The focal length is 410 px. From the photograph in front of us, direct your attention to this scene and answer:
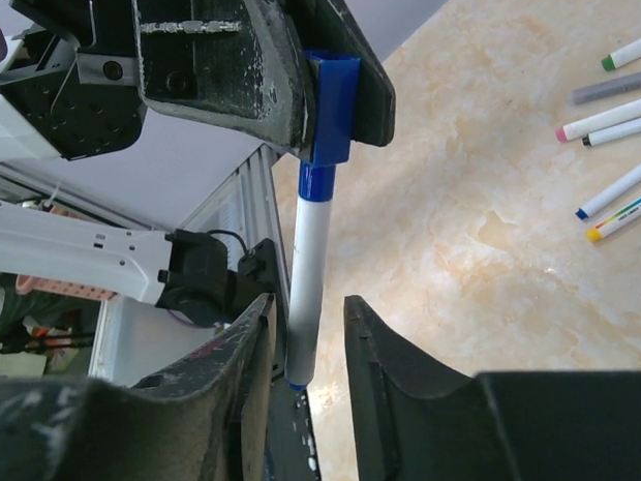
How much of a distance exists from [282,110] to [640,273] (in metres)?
0.292

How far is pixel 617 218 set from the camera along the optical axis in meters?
0.277

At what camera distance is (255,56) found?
0.087 m

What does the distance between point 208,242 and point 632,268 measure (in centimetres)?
38.0

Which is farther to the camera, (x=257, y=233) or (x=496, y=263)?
(x=257, y=233)

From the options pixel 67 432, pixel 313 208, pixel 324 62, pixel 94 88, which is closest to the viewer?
pixel 67 432

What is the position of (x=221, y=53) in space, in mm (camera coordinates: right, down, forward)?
(-26, -49, 106)

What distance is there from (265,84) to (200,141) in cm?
64.2

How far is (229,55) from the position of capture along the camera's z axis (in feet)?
0.334

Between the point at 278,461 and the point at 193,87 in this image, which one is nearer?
the point at 193,87

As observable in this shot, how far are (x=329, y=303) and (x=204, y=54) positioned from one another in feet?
1.186

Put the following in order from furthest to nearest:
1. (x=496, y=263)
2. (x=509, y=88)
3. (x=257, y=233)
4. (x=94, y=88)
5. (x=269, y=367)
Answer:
(x=257, y=233), (x=509, y=88), (x=496, y=263), (x=94, y=88), (x=269, y=367)

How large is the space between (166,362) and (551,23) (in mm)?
673

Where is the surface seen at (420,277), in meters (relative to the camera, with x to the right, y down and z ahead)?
(0.095, 0.035, 0.384)

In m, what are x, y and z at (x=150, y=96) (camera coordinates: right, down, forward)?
(-0.053, -0.045, 0.126)

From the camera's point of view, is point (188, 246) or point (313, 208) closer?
point (313, 208)

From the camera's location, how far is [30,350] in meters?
2.730

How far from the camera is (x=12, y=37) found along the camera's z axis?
0.234 m

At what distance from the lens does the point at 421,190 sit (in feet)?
1.390

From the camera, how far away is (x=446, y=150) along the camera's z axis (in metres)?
0.421

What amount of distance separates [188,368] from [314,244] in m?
0.043

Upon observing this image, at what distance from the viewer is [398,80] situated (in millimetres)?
520

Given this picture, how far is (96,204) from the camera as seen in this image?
28.66 inches
